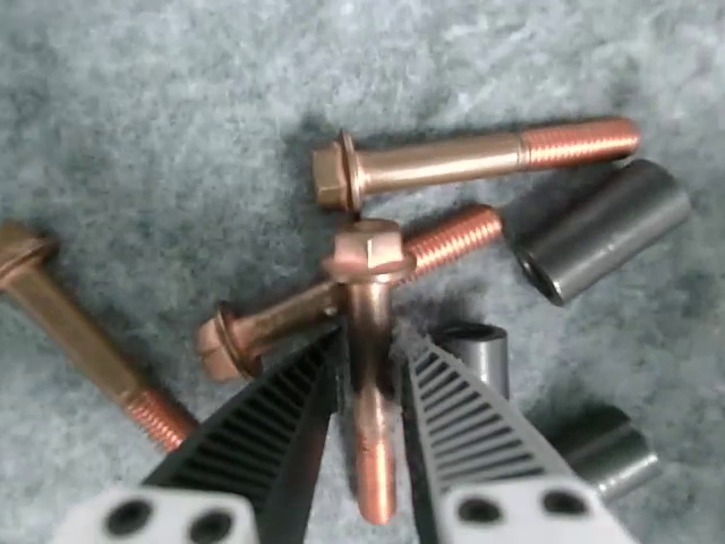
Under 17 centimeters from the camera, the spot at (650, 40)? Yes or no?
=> yes
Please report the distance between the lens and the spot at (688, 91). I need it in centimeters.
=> 12.4 centimeters
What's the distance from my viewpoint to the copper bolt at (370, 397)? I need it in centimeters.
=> 11.4 centimeters
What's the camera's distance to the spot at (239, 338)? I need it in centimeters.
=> 11.8 centimeters
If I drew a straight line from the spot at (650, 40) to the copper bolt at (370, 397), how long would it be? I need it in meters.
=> 0.108 meters
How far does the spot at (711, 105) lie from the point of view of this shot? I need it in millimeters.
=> 124 millimeters
